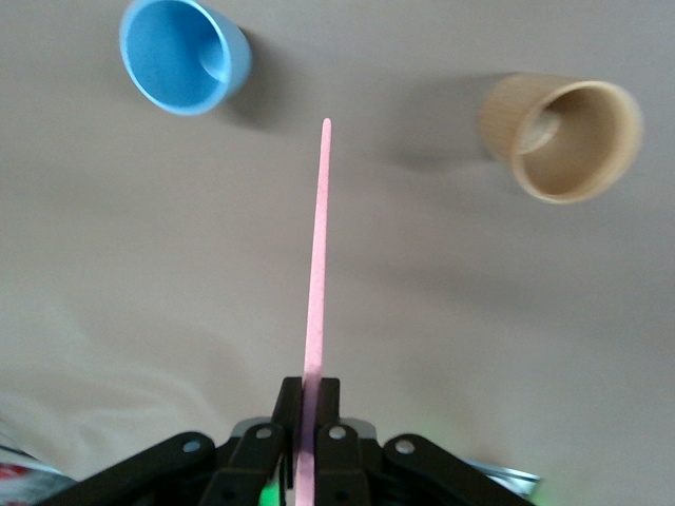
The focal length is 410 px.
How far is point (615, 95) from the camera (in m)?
0.276
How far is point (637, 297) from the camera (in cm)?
46.4
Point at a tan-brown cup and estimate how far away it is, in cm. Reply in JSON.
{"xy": [564, 138], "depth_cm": 36.7}
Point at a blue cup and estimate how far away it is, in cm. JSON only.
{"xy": [182, 54], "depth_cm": 36.2}
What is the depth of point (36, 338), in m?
0.566
